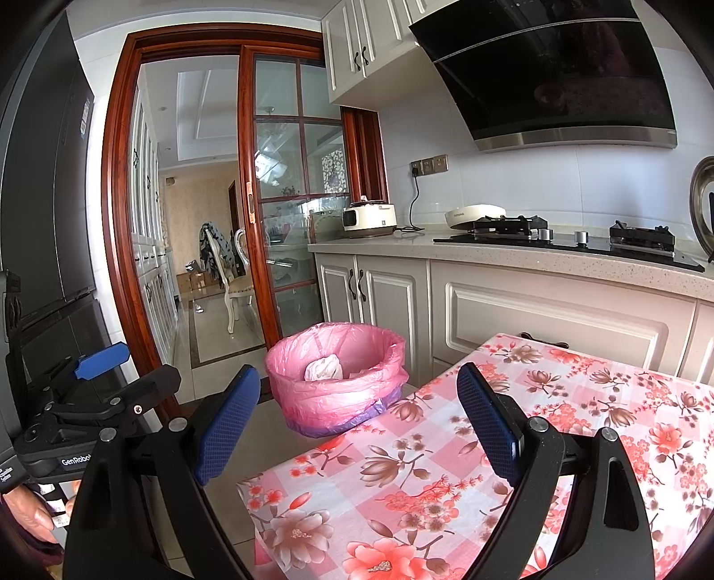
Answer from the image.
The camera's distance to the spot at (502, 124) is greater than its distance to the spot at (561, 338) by 32.3 cm.
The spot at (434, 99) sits 114.1 cm from the camera.
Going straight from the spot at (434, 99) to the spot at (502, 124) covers 51.0 cm.
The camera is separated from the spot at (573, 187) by 76.4 cm.
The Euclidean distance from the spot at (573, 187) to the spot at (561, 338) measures 69.1 cm.
